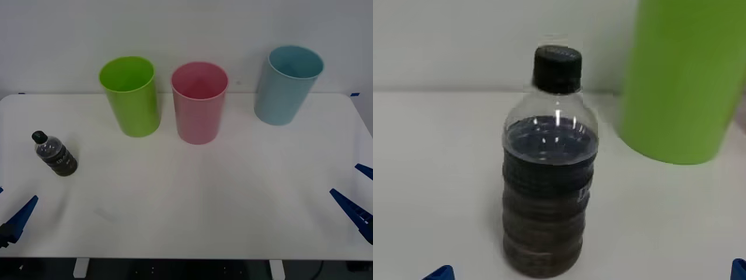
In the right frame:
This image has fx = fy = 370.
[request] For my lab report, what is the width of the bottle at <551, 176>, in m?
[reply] 0.064
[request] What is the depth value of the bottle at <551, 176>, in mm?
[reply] 244
